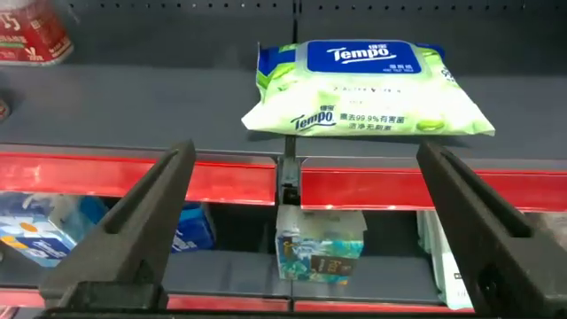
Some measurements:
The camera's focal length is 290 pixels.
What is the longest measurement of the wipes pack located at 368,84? Probably 17.3 centimetres.
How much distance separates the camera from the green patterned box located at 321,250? The camera is 45.6 centimetres from the green patterned box located at 321,250.
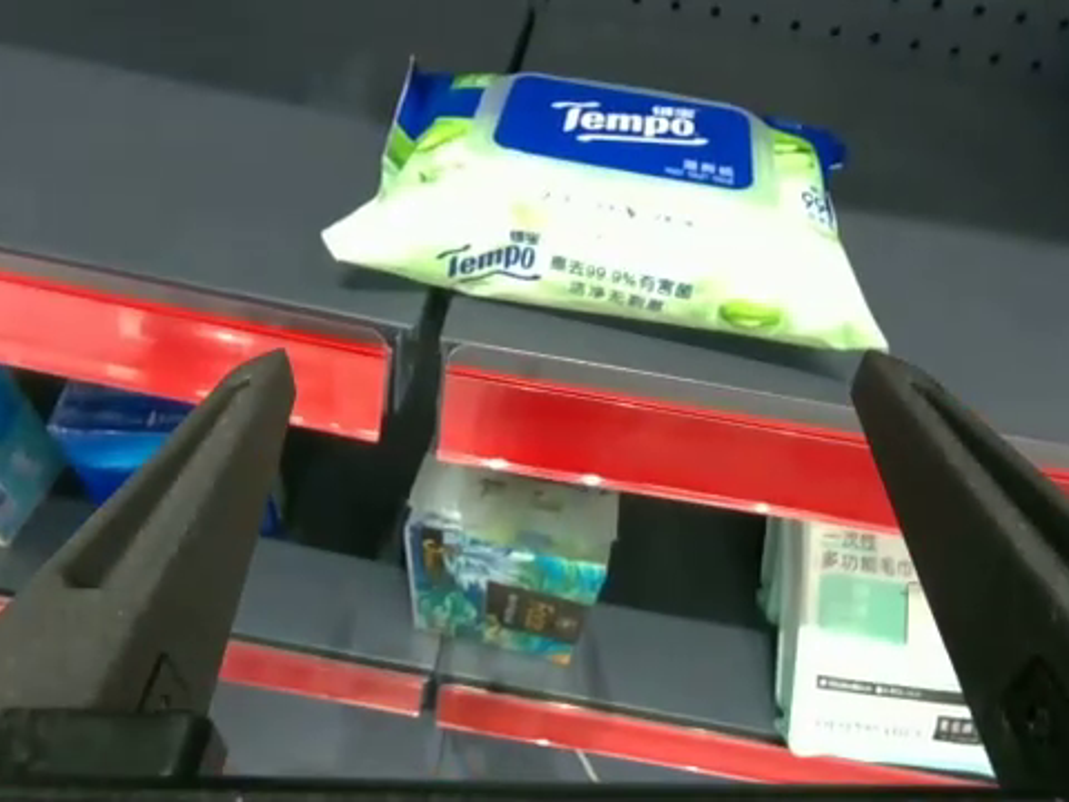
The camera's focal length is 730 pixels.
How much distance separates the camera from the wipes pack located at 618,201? The camera is 25.4 centimetres from the wipes pack located at 618,201.
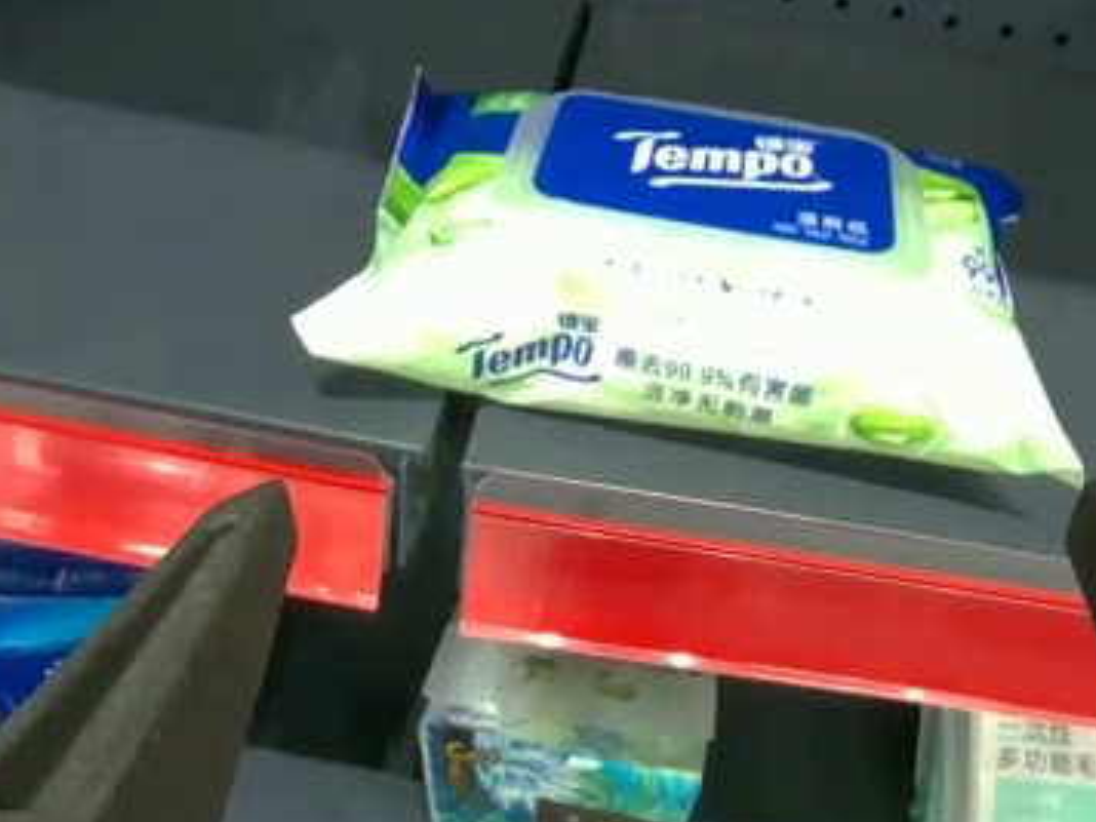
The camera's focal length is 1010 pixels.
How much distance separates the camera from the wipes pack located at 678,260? The camera is 25.2 centimetres from the wipes pack located at 678,260.
